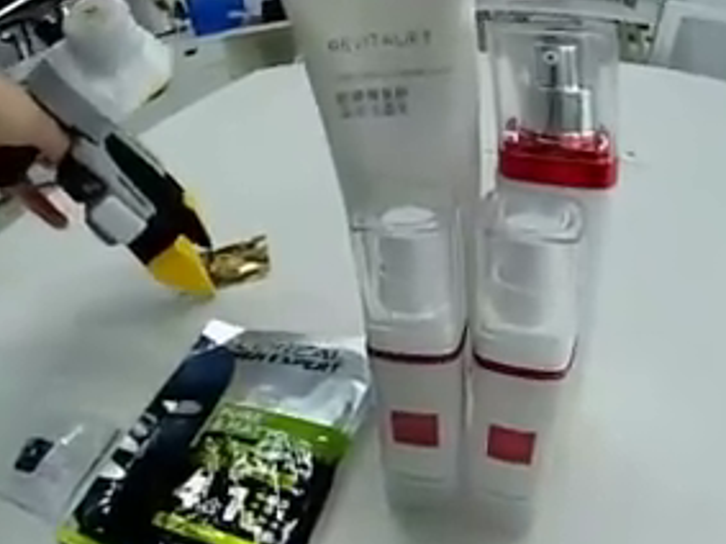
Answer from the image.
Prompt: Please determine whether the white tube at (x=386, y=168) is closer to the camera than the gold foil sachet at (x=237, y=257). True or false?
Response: true

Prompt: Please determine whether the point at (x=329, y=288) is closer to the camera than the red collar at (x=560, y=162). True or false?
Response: false

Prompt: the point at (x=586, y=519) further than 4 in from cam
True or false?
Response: true

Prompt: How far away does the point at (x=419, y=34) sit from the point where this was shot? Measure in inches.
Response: around 6.1 in

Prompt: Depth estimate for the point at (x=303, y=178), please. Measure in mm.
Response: around 515 mm

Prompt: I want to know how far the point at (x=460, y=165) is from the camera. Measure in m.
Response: around 0.172 m

